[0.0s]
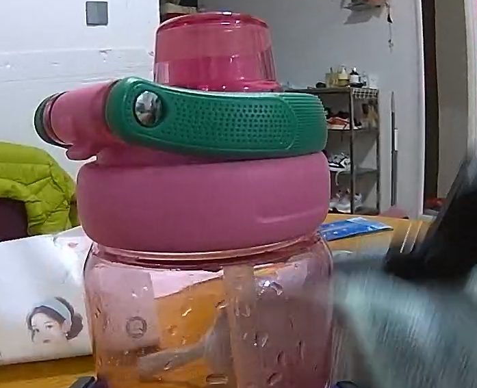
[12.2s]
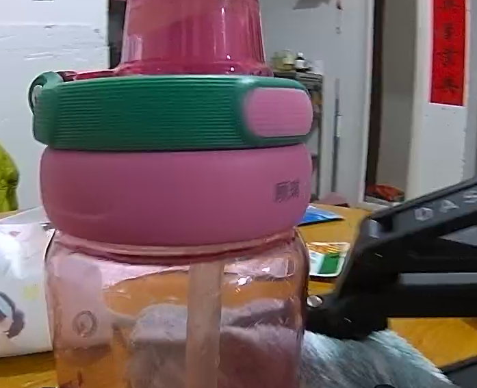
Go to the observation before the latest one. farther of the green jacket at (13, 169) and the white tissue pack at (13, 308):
the green jacket
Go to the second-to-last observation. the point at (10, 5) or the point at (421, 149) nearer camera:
the point at (10, 5)
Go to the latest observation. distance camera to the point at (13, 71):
1.56 metres
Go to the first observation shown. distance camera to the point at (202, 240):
0.10 metres
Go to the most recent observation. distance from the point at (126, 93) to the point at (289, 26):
3.25 metres
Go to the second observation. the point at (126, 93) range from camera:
0.09 metres
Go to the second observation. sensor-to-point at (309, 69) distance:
3.06 metres
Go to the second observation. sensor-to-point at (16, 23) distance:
1.54 metres
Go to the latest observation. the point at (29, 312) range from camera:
0.29 metres
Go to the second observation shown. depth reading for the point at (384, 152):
2.92 metres
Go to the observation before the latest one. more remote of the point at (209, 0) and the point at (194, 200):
the point at (209, 0)
